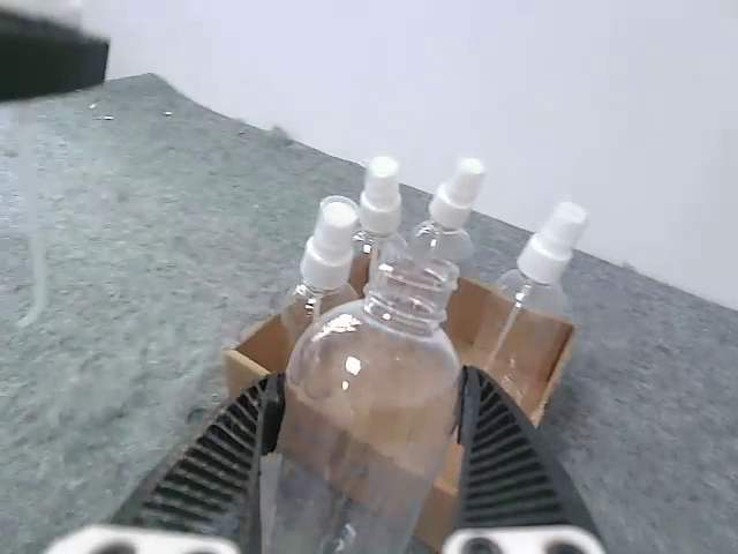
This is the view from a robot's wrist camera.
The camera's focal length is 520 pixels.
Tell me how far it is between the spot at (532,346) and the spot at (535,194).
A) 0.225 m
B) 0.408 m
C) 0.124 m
A)
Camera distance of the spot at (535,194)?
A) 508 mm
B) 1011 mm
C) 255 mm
A)
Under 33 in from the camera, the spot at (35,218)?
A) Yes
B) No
A)
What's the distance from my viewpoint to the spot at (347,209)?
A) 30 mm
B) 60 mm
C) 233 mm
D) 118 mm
C)
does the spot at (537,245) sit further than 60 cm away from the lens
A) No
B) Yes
A)
